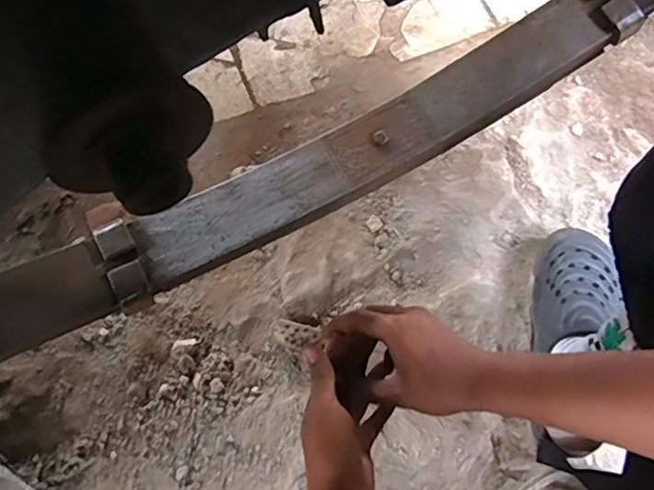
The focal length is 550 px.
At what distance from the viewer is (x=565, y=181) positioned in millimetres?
749

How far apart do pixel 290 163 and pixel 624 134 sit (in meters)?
0.551

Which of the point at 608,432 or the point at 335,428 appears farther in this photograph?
the point at 335,428

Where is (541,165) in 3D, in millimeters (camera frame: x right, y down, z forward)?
(301, -113, 754)

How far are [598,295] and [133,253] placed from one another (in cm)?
53.3

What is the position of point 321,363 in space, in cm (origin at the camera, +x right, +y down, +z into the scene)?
(-0.4, 10.2, 49.9)

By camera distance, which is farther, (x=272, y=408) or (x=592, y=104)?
(x=592, y=104)

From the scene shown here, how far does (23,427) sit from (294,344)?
33.0 centimetres

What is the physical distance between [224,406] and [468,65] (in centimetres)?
48.3

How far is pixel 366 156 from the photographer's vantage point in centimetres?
51.4

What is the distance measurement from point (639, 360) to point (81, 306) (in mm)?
428

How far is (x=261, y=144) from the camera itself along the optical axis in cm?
78.5

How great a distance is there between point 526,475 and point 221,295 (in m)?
0.429

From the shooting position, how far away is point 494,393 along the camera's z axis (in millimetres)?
451

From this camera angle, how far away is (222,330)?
707mm

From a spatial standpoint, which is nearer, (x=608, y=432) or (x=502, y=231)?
(x=608, y=432)

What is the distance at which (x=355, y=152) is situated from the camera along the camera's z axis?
0.514 metres

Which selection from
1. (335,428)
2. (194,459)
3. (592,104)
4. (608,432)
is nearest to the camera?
(608,432)

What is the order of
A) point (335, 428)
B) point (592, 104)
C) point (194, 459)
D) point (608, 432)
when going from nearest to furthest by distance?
point (608, 432) → point (335, 428) → point (194, 459) → point (592, 104)

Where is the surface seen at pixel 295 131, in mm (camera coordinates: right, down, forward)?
(-44, -167, 787)

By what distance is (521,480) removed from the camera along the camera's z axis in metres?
0.675

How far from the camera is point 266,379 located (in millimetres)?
704

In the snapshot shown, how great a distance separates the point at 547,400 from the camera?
436mm
